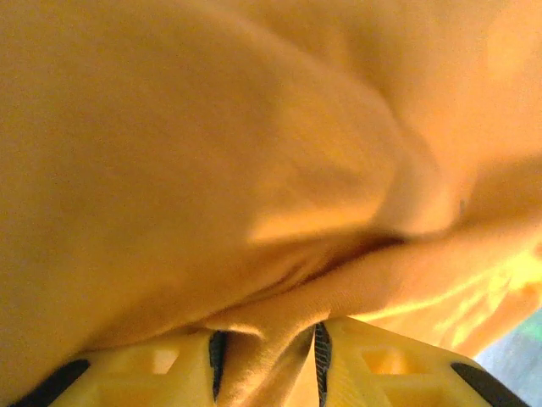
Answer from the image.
(1) Please say distance from gripper finger tip until the orange t-shirt near <212, 153>.
Solution: 54 mm
